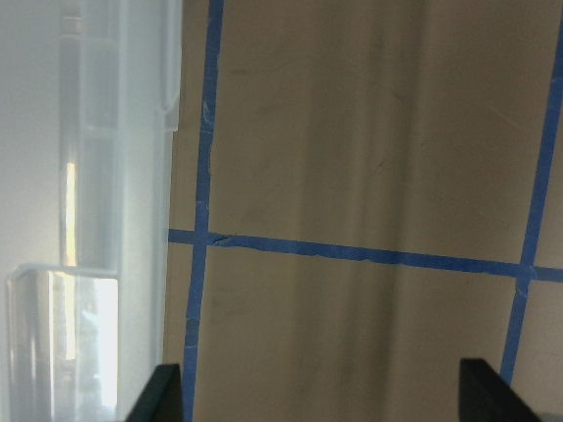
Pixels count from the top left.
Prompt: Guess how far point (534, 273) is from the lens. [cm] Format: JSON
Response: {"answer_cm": 33.1}

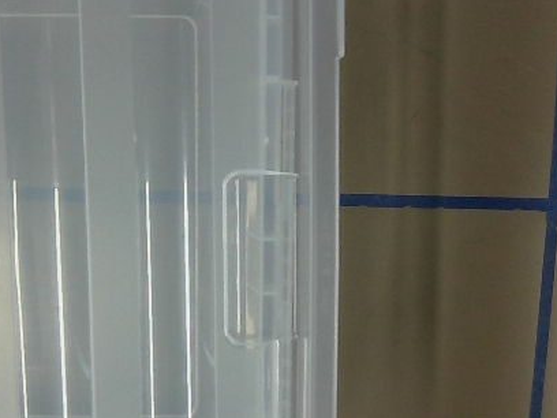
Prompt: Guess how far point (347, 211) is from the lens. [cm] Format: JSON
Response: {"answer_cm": 49.5}

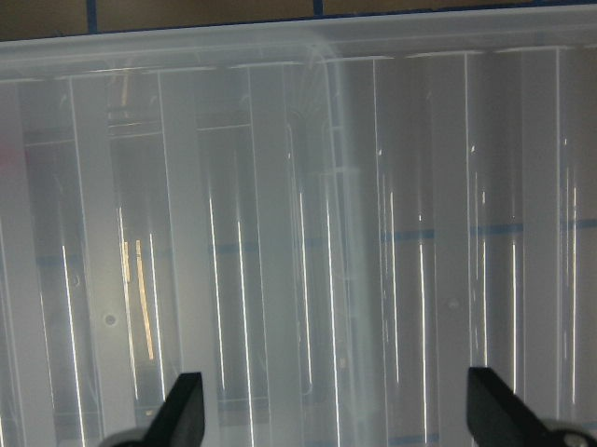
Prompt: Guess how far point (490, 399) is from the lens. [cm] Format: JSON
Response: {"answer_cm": 12.7}

